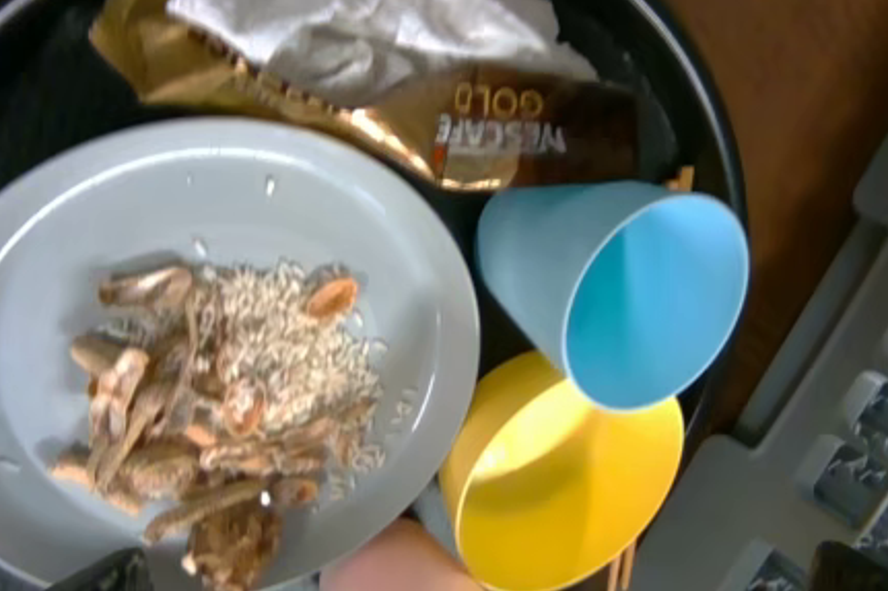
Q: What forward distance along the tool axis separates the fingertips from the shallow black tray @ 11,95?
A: 12.1 centimetres
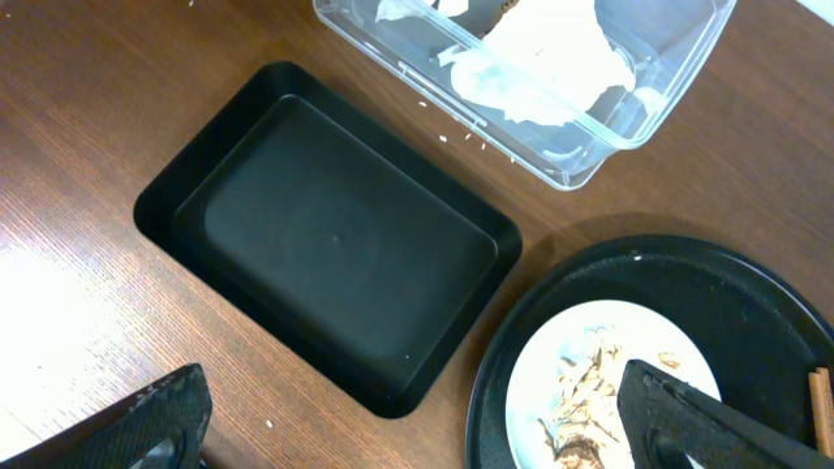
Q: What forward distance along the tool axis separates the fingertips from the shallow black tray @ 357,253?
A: 25.8 centimetres
